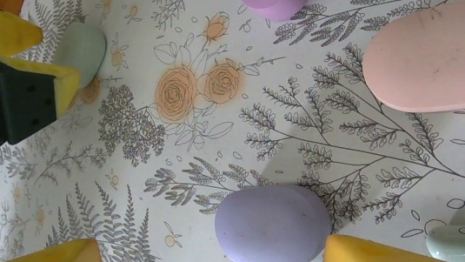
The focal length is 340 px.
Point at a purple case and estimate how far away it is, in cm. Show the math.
Pixel: (273, 226)
Edge pixels: (216, 233), (330, 221)
Apparent size = √((330 − 216)² + (233 − 221)²) = 115 px
Physical size ≈ 5.9 cm
Depth = focal length × physical size ÷ apparent size = 340 × 5.9 ÷ 115 = 17.4 cm
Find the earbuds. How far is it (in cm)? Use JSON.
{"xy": [458, 245], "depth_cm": 13.9}
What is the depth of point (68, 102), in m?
0.26
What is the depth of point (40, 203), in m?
0.35
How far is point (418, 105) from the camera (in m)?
0.13
